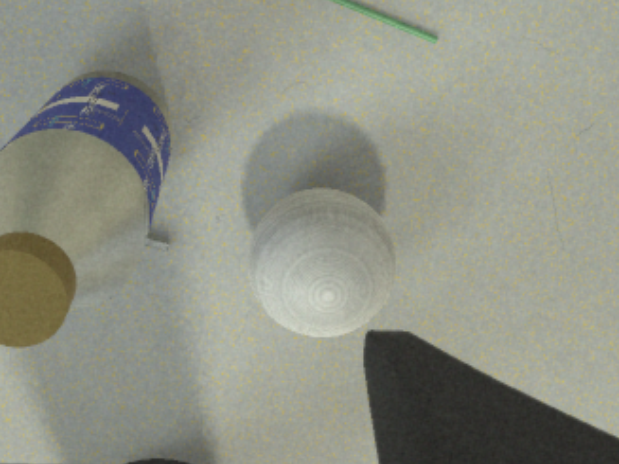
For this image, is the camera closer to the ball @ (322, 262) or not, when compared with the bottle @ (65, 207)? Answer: no
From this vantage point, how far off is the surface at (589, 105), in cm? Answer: 38.8 cm
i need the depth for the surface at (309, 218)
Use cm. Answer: 34.5 cm
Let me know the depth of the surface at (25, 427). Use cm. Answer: 43.4 cm
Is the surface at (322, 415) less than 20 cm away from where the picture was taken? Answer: no
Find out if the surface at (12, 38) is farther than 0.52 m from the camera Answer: no
